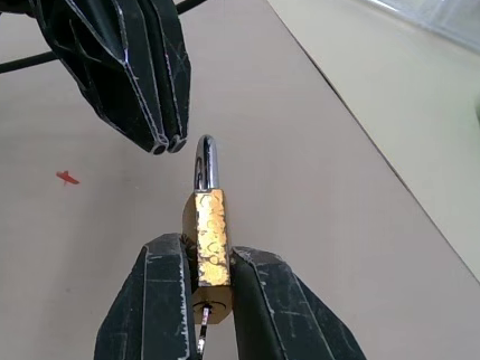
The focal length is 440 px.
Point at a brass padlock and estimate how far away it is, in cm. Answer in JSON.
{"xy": [206, 236], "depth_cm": 10.1}
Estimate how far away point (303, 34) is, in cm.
36.4
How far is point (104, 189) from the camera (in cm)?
25.0
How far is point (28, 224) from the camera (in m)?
0.23
